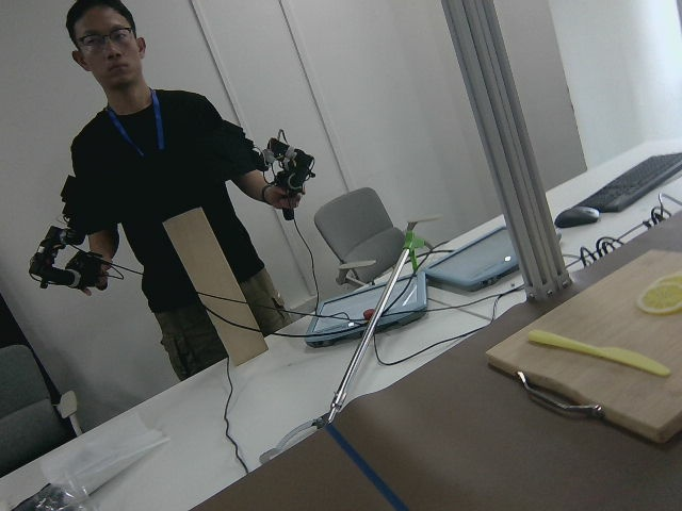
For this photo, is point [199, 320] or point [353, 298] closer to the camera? In the comparison between point [199, 320] and point [353, 298], the closer to the camera is point [353, 298].
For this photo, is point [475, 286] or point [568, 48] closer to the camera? In the comparison between point [475, 286] and point [568, 48], the closer to the camera is point [475, 286].
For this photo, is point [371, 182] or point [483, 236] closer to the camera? In the comparison between point [371, 182] and point [483, 236], the closer to the camera is point [483, 236].
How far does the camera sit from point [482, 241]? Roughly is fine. Point [482, 241] appears at a camera distance of 133 cm.
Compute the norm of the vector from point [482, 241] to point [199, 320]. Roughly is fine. Point [199, 320] lies at a distance from point [482, 241] of about 86 cm.
